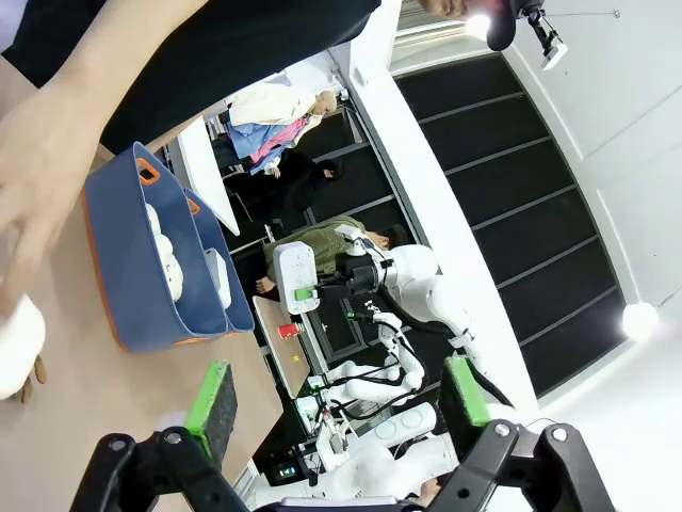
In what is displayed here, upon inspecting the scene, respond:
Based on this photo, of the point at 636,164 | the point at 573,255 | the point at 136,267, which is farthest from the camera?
the point at 573,255

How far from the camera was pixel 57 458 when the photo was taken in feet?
0.75

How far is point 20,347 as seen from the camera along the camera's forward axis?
20.2cm

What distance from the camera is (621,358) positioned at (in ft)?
15.80

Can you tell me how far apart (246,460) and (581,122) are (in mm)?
6162

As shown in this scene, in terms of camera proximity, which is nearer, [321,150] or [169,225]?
[169,225]

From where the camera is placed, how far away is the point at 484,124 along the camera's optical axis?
554.1cm

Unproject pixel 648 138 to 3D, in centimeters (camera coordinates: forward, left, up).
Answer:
(366.0, -396.6, 159.1)

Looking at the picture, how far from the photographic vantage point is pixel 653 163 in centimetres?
374.4

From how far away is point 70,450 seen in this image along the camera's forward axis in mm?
248

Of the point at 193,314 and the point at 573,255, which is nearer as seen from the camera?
the point at 193,314

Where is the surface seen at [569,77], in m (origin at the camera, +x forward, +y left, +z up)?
(4.568, -3.394, 2.732)

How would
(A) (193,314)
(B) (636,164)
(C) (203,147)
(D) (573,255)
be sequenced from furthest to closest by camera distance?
(D) (573,255), (B) (636,164), (C) (203,147), (A) (193,314)

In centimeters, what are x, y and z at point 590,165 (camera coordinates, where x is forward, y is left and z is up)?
(500.5, -388.6, 148.8)

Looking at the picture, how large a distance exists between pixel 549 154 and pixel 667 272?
2.68 m

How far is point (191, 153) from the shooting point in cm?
134.4

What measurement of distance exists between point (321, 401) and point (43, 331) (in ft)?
6.96

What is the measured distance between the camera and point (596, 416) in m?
4.07

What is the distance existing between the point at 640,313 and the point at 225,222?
4.22 metres

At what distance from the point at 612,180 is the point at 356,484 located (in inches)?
227.28

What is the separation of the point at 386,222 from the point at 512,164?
2.19 metres

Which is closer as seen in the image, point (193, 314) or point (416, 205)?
point (193, 314)

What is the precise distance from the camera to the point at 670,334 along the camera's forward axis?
14.194 feet
